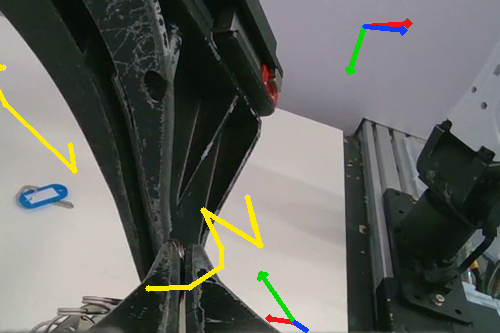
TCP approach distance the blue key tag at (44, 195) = 0.192 m
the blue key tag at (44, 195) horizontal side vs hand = left
